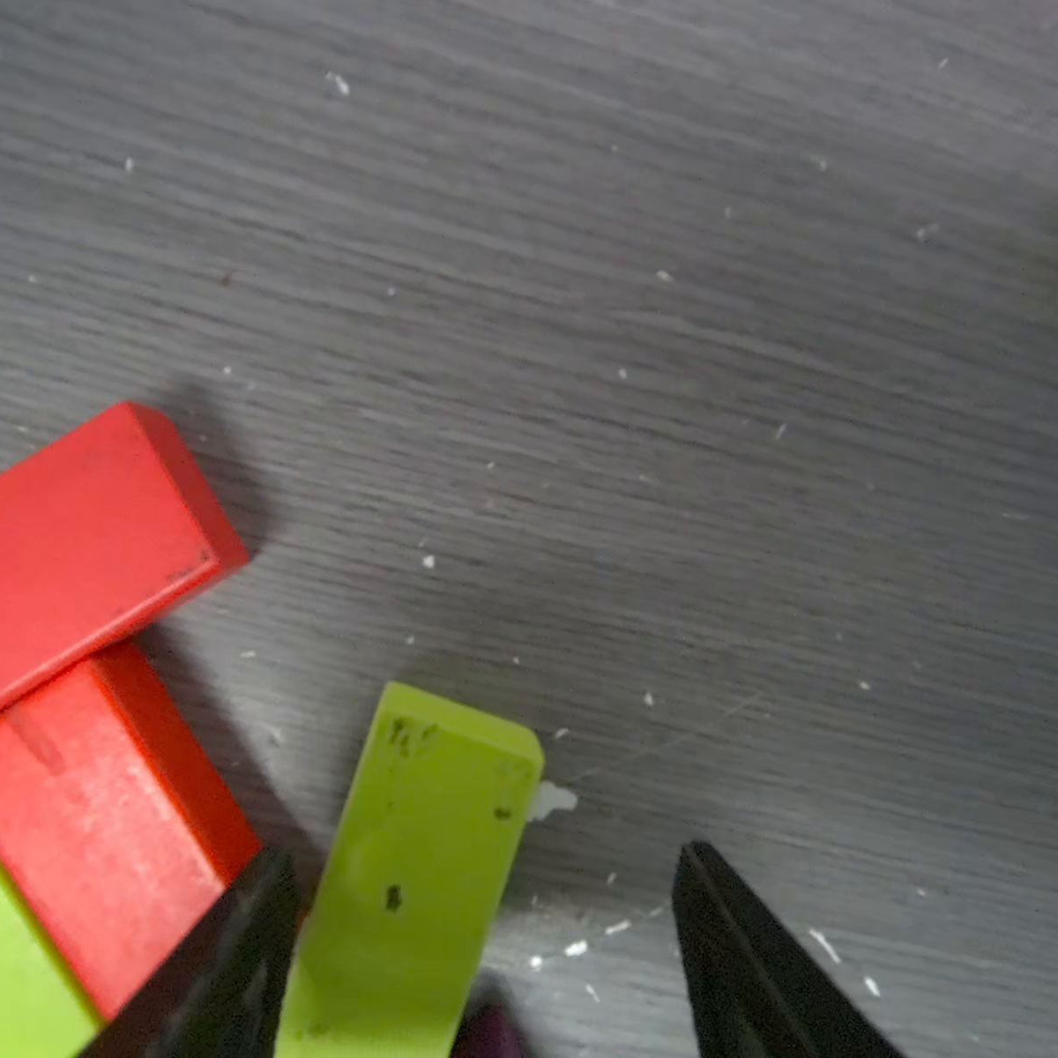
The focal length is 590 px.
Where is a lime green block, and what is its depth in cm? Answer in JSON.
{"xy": [448, 773], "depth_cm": 9.5}
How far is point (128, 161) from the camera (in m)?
0.104
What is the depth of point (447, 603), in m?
0.109
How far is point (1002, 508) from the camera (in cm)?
11.6
